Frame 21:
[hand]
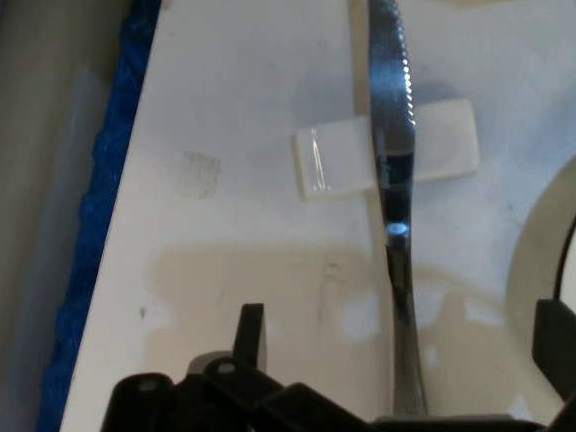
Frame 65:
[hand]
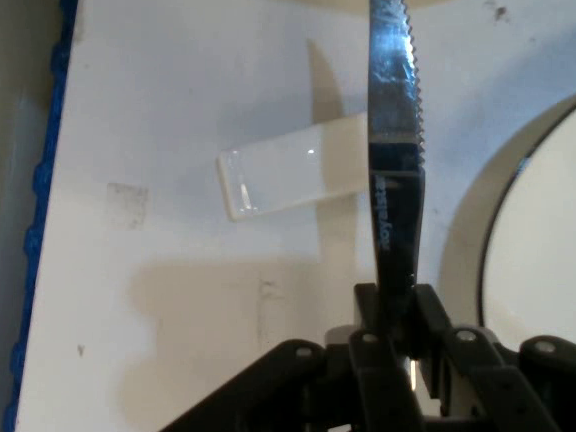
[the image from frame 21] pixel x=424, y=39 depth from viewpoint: 10.3 in
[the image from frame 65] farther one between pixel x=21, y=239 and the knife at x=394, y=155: pixel x=21, y=239
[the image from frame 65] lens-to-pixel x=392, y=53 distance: 6.2 in
